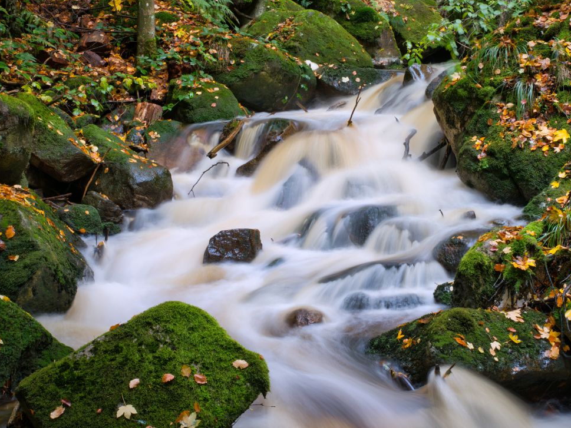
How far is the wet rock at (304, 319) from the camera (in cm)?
460.5
